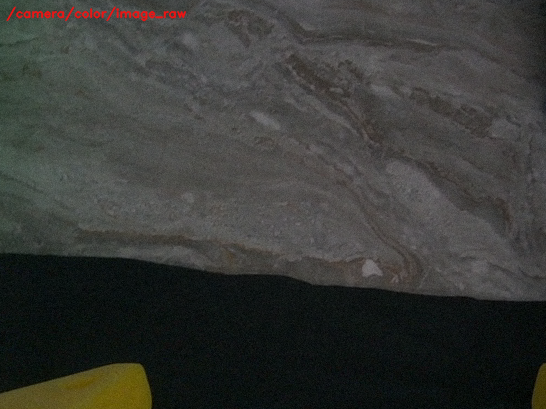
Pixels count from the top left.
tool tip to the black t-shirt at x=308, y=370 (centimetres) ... 27.1
